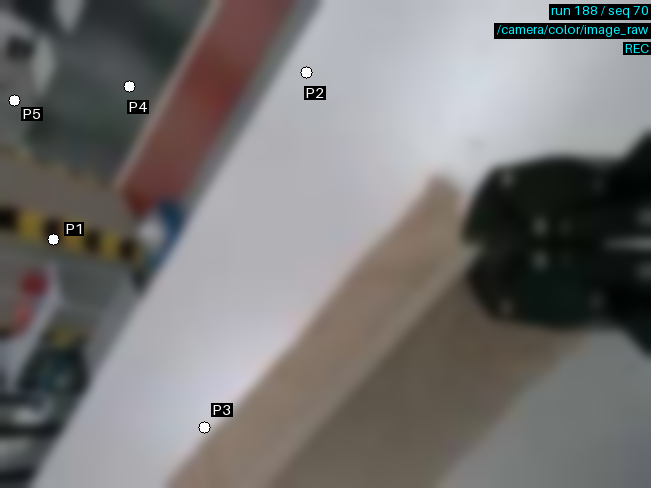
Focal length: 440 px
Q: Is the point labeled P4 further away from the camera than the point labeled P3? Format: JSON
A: {"value": true}
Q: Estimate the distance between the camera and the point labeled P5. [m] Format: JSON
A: {"value_m": 5.81}
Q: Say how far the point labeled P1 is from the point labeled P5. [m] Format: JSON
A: {"value_m": 5.06}
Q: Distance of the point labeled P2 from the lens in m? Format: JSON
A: {"value_m": 0.54}
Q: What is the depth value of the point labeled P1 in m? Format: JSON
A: {"value_m": 2.10}
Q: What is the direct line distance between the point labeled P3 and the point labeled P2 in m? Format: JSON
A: {"value_m": 0.44}
